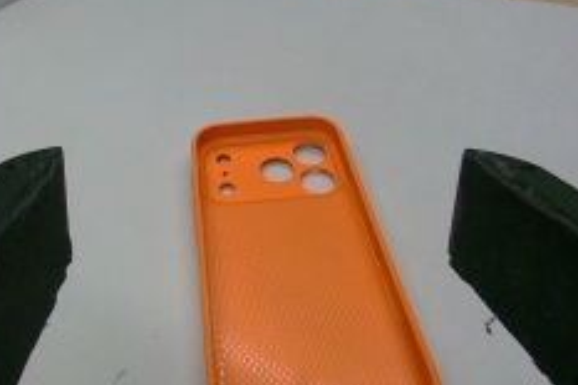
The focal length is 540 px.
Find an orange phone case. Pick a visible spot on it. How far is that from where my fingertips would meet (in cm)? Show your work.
Where the fingertips would meet: pixel (255, 177), depth ≈ 11.2 cm
Orange phone case: pixel (321, 371), depth ≈ 18.6 cm
Forward = object depth − fingertip depth = 18.6 − 11.2 = 7.4 cm
Right of the fingertips ≈ 2.9 cm
Down from the fingertips ≈ 7.1 cm
Distance = √(forward² + right² + down²) = √(7.4² + 2.9² + 7.1²) = 10.7 cm
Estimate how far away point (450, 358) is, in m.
0.189
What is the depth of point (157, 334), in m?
0.202
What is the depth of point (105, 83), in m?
0.341
